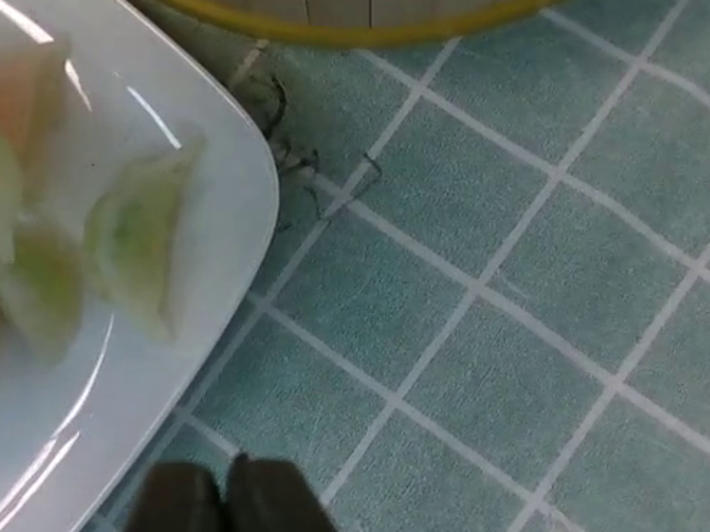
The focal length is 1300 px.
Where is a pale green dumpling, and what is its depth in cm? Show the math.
Location: (131, 222)
Edge pixels: (85, 226), (173, 240)
Span in the image = √((173 - 85)² + (240 - 226)²) = 89 px
True span ≈ 2.6 cm
Depth = focal length × true span / span in the image = 1300 × 2.6 / 89 = 38.0 cm
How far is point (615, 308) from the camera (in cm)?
36.8
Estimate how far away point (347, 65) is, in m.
0.39
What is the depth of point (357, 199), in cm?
38.5
